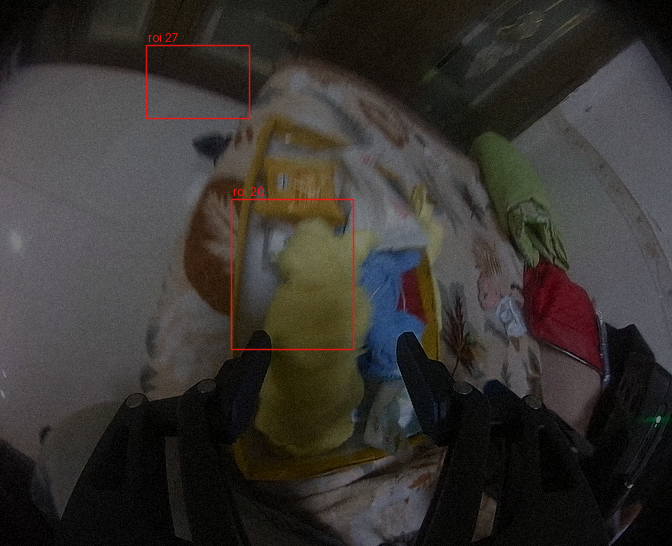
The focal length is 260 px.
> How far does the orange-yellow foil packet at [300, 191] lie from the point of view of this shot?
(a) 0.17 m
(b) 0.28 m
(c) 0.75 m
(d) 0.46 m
(a)
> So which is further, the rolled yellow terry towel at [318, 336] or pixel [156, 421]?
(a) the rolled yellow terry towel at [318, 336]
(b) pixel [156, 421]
(a)
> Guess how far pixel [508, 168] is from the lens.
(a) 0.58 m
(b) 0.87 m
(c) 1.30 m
(a)
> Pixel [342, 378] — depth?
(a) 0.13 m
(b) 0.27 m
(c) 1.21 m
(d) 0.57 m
(a)
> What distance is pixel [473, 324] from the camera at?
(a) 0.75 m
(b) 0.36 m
(b)
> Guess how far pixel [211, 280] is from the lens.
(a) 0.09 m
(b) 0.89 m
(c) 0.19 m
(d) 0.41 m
(c)
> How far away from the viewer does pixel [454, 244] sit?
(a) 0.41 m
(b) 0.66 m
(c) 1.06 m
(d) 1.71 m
(a)
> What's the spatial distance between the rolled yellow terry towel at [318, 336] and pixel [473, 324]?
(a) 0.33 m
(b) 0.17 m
(a)
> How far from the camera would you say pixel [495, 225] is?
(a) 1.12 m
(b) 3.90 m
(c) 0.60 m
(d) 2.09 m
(c)
